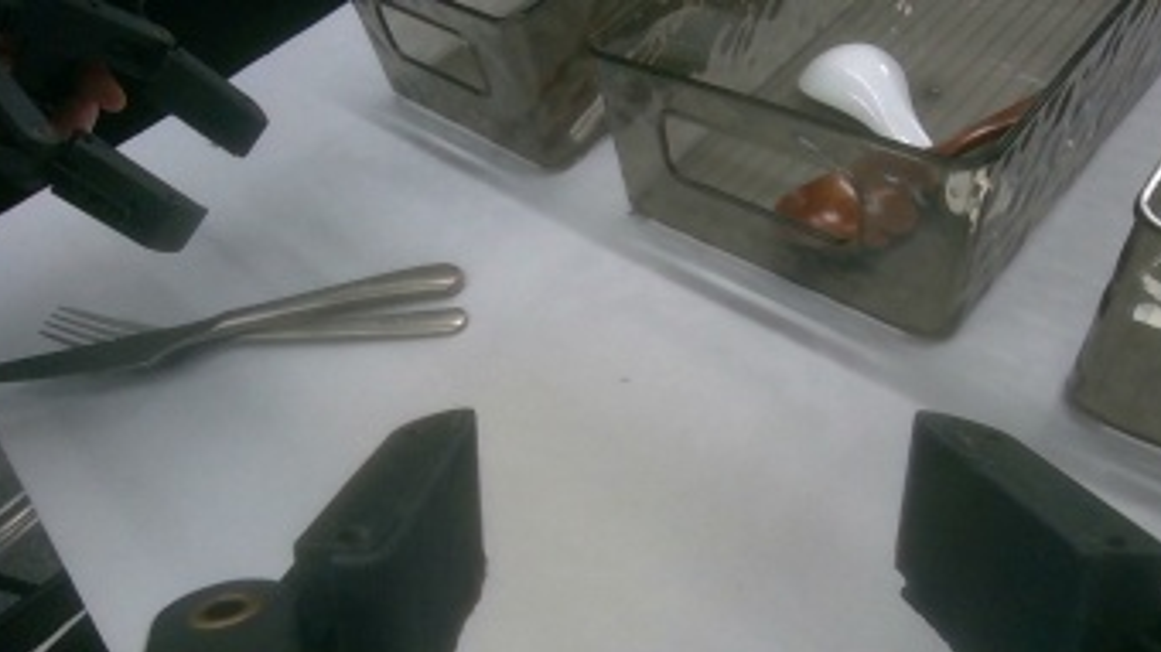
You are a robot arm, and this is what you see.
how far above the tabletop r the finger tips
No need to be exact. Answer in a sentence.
The fingertips are 120 mm off the tabletop.
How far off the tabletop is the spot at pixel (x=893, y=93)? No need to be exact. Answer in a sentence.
Relative to the tabletop, the height of the spot at pixel (x=893, y=93) is 16 mm.
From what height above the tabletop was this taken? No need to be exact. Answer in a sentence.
The lens's height over the tabletop is 215 mm.
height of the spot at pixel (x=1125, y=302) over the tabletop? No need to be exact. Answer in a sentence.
The spot at pixel (x=1125, y=302) is 51 mm above the tabletop.
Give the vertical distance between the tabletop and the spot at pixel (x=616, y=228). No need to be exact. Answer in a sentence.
Measured up from the tabletop, the spot at pixel (x=616, y=228) is at 0 mm.
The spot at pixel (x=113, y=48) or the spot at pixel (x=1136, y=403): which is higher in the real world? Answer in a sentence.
Of the spot at pixel (x=113, y=48) and the spot at pixel (x=1136, y=403), the spot at pixel (x=113, y=48) is higher.
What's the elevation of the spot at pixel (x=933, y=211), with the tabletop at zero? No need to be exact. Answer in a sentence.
The spot at pixel (x=933, y=211) is 58 mm above the tabletop.
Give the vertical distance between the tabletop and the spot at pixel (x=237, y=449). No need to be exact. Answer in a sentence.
The spot at pixel (x=237, y=449) is 0 mm above the tabletop.
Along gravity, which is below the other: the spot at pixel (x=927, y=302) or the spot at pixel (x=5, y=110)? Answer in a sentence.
Of the spot at pixel (x=927, y=302) and the spot at pixel (x=5, y=110), the spot at pixel (x=927, y=302) is lower.
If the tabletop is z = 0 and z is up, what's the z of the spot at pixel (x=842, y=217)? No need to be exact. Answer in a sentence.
Relative to the tabletop, the height of the spot at pixel (x=842, y=217) is 26 mm.
